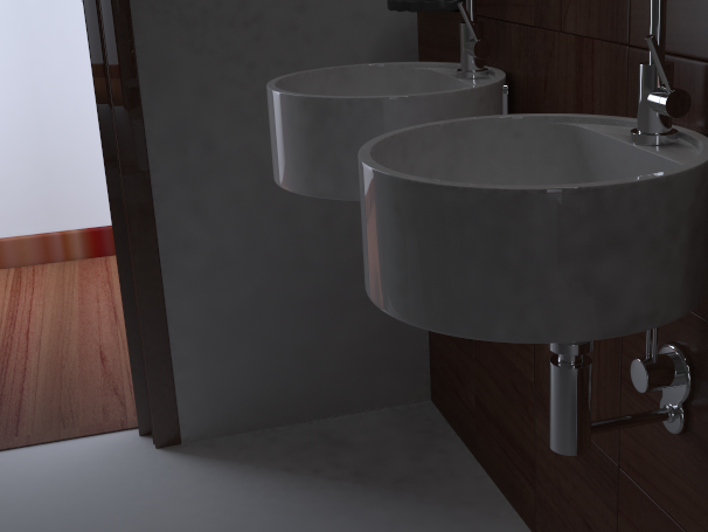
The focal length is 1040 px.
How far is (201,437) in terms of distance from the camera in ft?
7.95

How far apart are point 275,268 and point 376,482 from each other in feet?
1.73

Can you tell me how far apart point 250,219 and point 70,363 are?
2.94ft

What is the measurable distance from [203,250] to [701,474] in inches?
50.1

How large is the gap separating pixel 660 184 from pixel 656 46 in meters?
0.20

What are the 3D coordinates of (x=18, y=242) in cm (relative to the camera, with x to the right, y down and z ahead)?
(-119, -8, 374)

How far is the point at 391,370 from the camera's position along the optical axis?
2.49m

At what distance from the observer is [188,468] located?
230 centimetres

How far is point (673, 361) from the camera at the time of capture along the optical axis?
4.38ft

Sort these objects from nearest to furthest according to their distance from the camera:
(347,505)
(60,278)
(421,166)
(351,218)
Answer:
1. (421,166)
2. (347,505)
3. (351,218)
4. (60,278)

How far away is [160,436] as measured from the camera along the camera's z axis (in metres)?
2.40

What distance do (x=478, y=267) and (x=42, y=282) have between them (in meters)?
2.79

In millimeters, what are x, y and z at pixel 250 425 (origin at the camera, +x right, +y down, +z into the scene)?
(-241, 371, 2444)

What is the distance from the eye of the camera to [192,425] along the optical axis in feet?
7.90

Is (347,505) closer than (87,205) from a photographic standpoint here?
Yes

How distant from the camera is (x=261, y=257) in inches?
91.8

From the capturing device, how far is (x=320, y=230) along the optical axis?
2345mm

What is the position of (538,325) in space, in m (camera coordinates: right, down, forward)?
(0.19, 0.06, 1.06)

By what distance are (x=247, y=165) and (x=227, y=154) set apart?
0.05 meters

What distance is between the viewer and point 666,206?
3.46 feet

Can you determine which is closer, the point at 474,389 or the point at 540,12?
the point at 540,12

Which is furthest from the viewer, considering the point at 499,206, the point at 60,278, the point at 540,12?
the point at 60,278

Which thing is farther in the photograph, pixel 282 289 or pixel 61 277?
pixel 61 277
